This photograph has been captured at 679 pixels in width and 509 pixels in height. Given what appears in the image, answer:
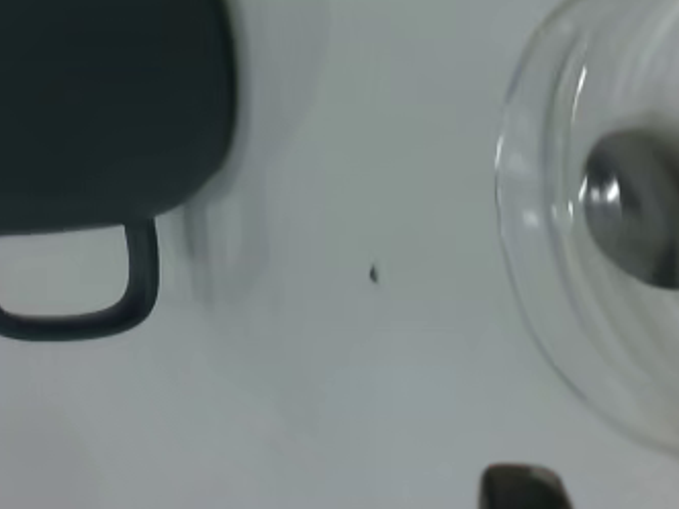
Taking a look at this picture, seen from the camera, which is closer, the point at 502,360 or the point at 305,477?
the point at 502,360

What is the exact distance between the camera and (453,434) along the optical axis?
0.950ft

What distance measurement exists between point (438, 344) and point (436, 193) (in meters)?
0.036

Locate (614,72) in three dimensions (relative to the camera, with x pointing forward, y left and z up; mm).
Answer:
(224, -49, 33)

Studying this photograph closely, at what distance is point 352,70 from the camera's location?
0.977ft

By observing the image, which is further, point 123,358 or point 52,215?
point 123,358

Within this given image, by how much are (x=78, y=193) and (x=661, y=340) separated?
17.1cm

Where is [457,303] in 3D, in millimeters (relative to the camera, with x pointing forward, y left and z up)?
(278, -26, -11)

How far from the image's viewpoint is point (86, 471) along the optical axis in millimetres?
534

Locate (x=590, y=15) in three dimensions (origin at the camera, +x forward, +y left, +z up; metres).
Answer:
(0.226, -0.046, 0.044)

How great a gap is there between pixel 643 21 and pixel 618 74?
11mm

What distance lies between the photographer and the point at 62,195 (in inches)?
13.11

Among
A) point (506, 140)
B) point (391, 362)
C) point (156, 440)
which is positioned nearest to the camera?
point (506, 140)

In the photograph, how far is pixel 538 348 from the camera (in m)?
0.256

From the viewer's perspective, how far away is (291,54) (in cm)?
32.1

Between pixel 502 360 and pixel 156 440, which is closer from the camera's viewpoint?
pixel 502 360

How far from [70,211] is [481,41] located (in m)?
0.138

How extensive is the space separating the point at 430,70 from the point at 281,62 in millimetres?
67

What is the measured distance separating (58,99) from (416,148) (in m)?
0.098

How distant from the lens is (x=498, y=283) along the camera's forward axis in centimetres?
26.4

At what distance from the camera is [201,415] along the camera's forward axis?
41.6 cm

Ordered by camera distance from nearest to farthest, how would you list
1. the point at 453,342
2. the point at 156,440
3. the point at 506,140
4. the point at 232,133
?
the point at 506,140, the point at 453,342, the point at 232,133, the point at 156,440

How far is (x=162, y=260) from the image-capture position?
42.2 cm
